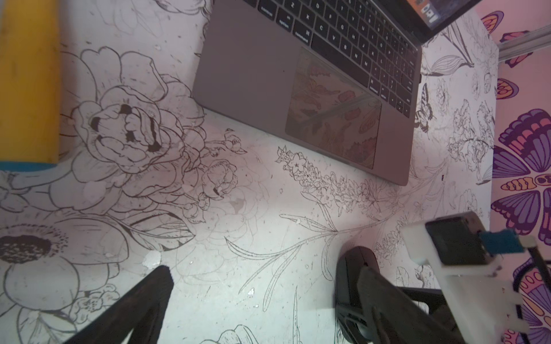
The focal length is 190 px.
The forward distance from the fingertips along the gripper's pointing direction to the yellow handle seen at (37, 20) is 0.06 m.
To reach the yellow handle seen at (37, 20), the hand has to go left.
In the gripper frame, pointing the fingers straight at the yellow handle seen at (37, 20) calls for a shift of 0.12 m left and 0.11 m up.
